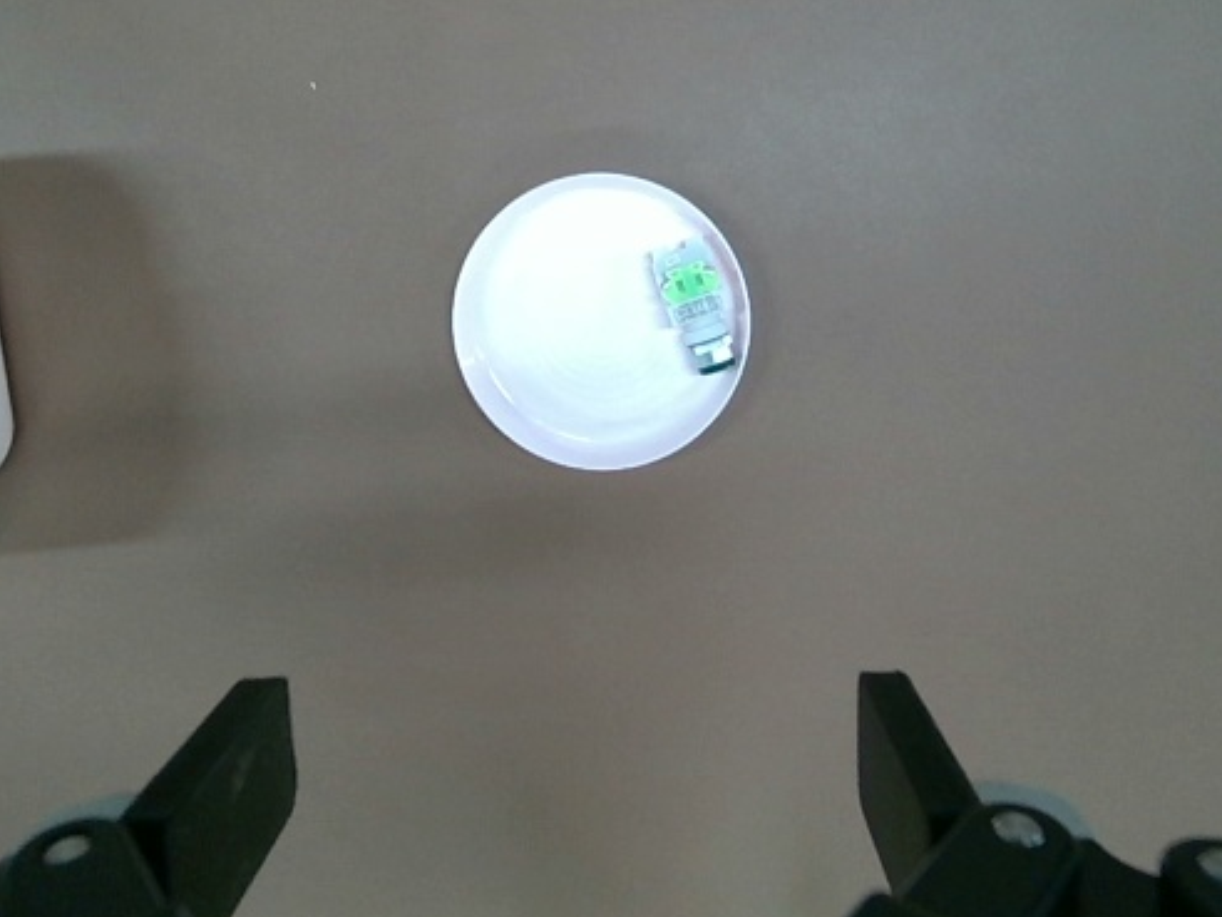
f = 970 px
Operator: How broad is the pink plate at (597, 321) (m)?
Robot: 0.185 m
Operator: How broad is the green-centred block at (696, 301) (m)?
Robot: 0.039 m
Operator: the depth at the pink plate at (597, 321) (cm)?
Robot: 60.8 cm
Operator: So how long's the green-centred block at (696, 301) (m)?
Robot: 0.082 m
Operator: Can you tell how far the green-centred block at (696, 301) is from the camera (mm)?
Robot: 581 mm
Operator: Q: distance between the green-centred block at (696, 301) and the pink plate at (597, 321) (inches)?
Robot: 2.7 in
